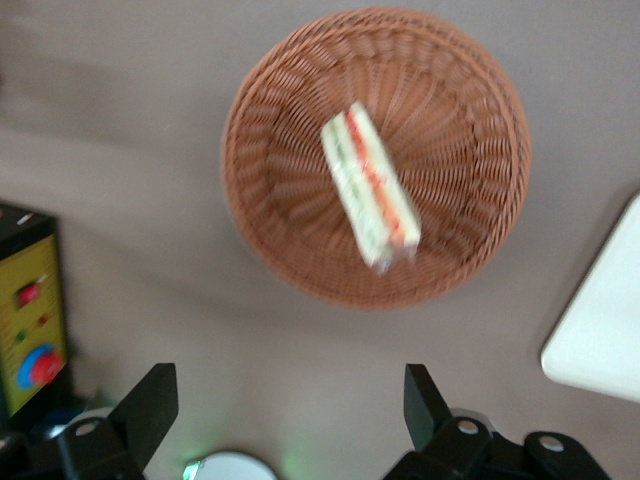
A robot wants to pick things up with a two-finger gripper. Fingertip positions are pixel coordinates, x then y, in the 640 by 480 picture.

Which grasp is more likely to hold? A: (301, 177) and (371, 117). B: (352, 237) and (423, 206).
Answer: B

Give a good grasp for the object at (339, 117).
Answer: [[334, 225], [427, 190]]

